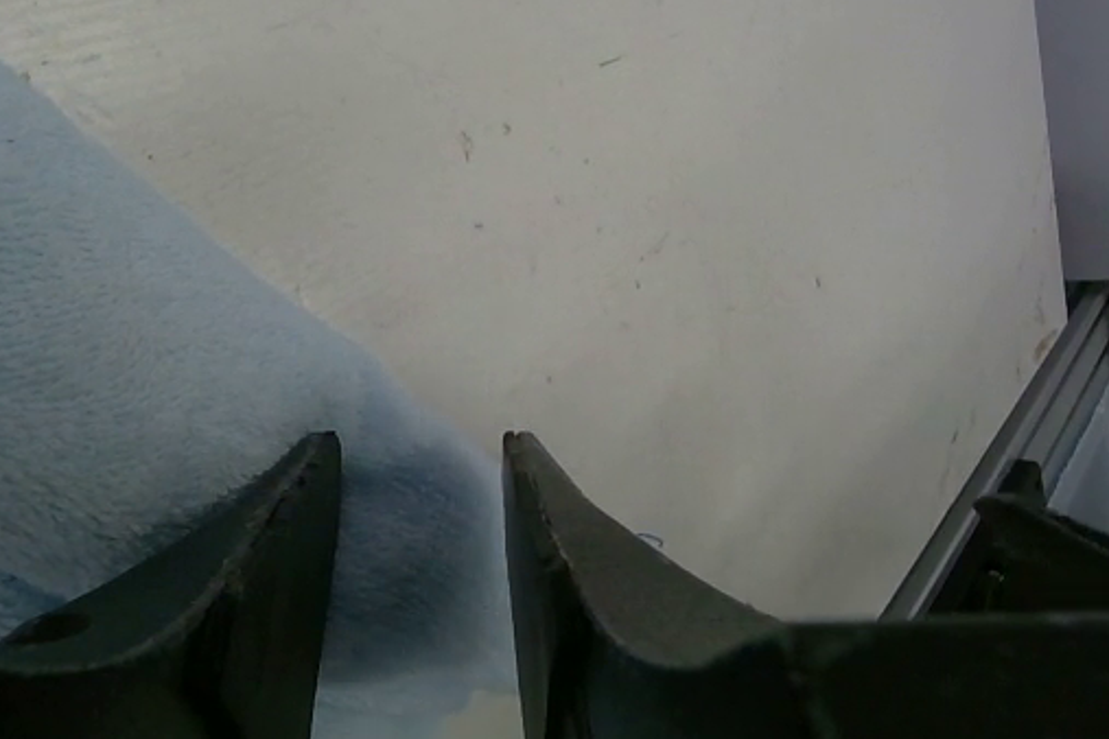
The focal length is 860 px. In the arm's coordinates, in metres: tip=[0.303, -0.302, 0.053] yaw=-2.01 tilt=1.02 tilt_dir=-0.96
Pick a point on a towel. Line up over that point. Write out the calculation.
Towel: at (20, 372)
Spot straight below the gripper: (359, 430)
Offset right in the picture ~ -0.058 m
Offset up in the picture ~ 0.014 m
Picture right, in the arm's axes = (cos(yaw), sin(yaw)) = (cos(-2.01), sin(-2.01)) = (-0.425, -0.905)
Picture up, in the arm's axes = (-sin(yaw), cos(yaw)) = (0.905, -0.425)
Move = offset right * picture right + offset up * picture up = -0.058 * (-0.425, -0.905) + 0.014 * (0.905, -0.425) = (0.037, 0.047) m
Target = tip + move = (0.303, -0.302) + (0.037, 0.047) = (0.340, -0.255) m
Length of the move = sqrt(0.037**2 + 0.047**2) = 0.060 m
Lined up before moving (within 0.02 m)? 0.060 >= 0.02, so no
